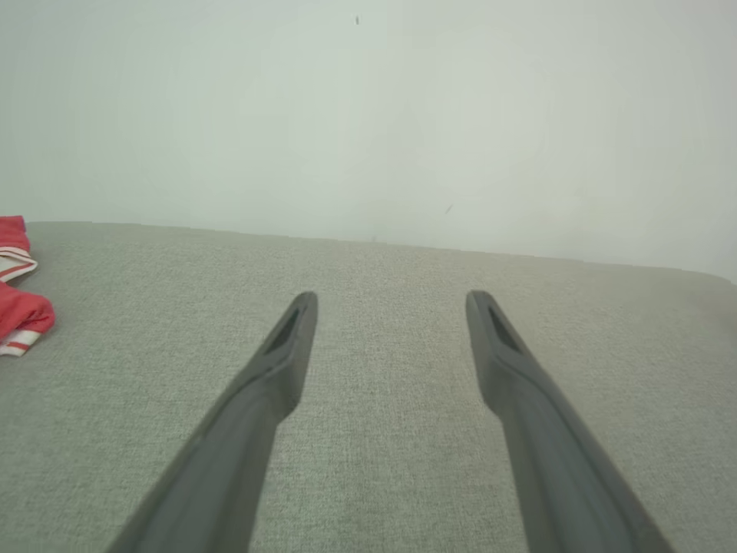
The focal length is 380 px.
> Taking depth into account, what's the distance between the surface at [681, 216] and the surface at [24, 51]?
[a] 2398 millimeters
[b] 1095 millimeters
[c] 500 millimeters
[b] 1095 millimeters
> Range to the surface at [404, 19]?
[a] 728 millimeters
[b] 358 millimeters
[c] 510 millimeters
[c] 510 millimeters
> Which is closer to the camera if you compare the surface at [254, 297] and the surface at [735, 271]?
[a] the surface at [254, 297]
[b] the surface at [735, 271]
[a] the surface at [254, 297]
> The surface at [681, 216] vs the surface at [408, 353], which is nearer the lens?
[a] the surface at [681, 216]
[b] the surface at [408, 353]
[b] the surface at [408, 353]
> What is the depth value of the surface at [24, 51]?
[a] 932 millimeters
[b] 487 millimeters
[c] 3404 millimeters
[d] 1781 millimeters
[b] 487 millimeters
